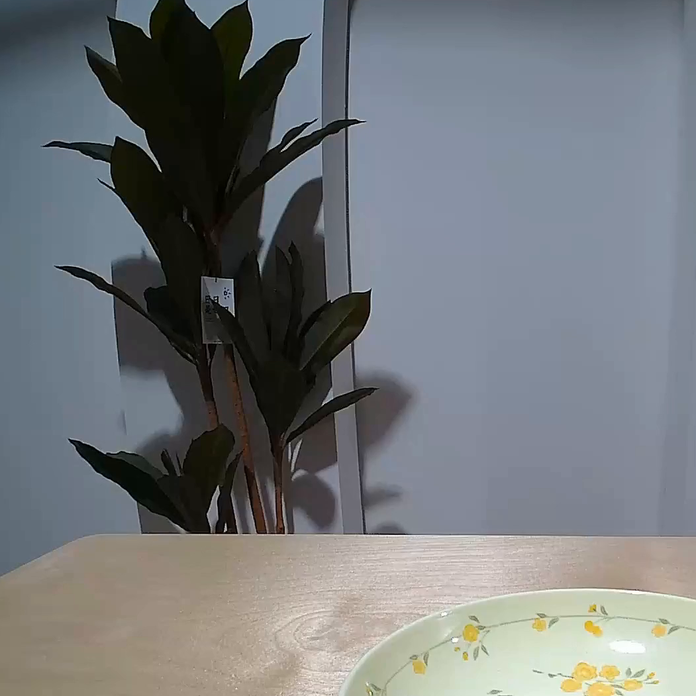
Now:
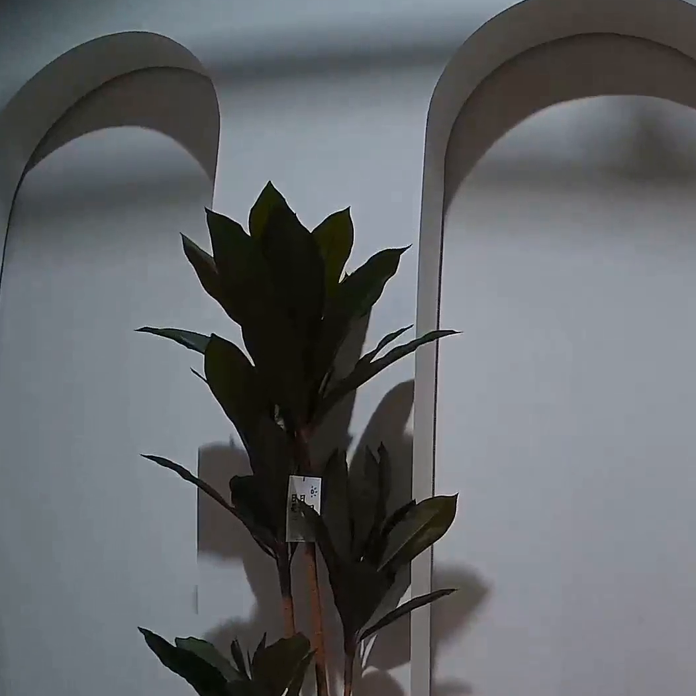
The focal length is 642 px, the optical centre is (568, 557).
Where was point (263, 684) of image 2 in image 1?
[193, 480]
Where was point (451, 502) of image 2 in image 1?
[365, 299]
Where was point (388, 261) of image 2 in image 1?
[288, 52]
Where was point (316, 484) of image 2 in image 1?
[228, 285]
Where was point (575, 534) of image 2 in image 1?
[495, 336]
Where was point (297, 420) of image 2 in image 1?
[205, 221]
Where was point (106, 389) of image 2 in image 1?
[18, 218]
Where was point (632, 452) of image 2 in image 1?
[549, 250]
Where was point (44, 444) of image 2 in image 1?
out of view
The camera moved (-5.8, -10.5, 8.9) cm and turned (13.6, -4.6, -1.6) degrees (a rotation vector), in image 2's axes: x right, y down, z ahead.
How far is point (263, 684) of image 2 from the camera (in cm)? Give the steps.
In image 1: (193, 480)
Lens distortion: too large to triangulate
Depth by eye ≈ 109.4 cm
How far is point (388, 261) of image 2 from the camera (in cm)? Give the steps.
In image 1: (288, 52)
Lens distortion: too large to triangulate
Depth by eye ≈ 109.4 cm
